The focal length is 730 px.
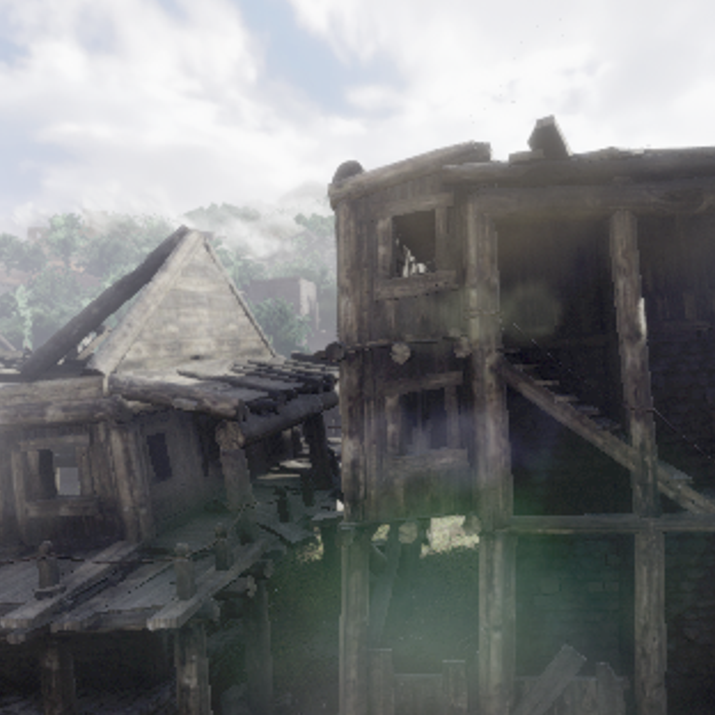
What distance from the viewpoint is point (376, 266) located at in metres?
11.9

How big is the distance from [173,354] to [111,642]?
591 centimetres

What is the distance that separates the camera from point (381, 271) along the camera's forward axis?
11.8 metres

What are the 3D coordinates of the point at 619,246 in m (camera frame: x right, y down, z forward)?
(4.05, -1.71, 10.80)

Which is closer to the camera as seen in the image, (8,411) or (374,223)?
(374,223)

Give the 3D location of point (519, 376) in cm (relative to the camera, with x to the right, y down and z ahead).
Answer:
(255, 31, 1116)

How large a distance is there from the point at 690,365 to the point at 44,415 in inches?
460

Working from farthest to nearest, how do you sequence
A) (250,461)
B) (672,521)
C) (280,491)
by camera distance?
(250,461) → (280,491) → (672,521)

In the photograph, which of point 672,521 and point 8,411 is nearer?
point 672,521

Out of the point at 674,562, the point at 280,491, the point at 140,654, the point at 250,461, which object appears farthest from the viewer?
the point at 250,461

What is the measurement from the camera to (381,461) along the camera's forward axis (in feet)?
38.4

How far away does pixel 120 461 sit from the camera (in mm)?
13762

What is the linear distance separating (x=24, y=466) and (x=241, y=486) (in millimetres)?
4099

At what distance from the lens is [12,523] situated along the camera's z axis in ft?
47.4

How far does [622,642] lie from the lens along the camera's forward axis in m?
12.6

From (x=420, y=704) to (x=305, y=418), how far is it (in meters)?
7.08

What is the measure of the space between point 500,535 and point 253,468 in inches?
345

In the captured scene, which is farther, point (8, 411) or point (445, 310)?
point (8, 411)

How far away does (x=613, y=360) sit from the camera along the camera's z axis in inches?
502

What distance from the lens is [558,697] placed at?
1080 cm

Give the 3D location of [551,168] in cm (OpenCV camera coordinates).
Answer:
(299, -289, 1093)

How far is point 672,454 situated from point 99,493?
10369 mm

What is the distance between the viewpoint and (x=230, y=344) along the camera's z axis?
19440 mm
